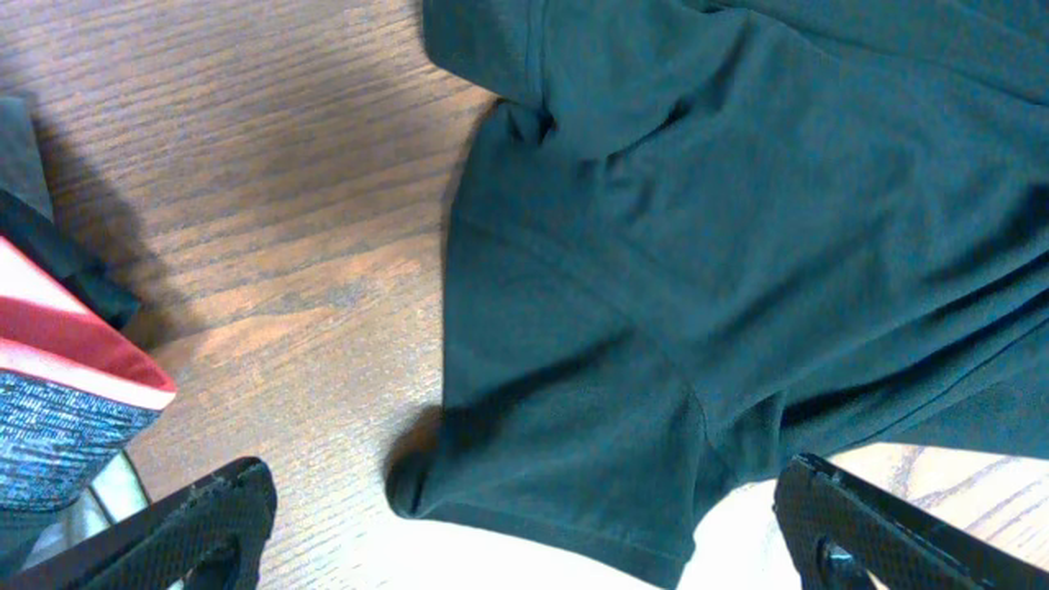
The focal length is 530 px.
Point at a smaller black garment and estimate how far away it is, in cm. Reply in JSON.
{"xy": [53, 251], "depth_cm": 18.4}
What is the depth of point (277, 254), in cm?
24.7
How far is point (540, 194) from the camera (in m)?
0.271
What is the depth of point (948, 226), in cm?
30.6
